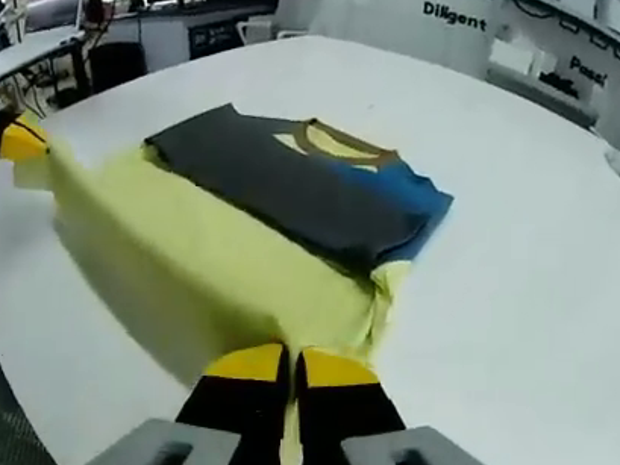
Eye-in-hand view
Prompt: Depth estimate for pixel 431,247, please. [mm]
Response: 277

Prompt: Answer this for the image: pixel 159,294 closer to the camera than pixel 476,244? Return a boolean.
Response: True

Prompt: So which is further, pixel 147,171 or pixel 338,15?
Response: pixel 338,15

Prompt: Of pixel 229,293 and pixel 84,343, which has the smaller depth?
Response: pixel 229,293

Prompt: I'd like to know the distance between pixel 159,294 and pixel 431,247. [mm]
Response: 225

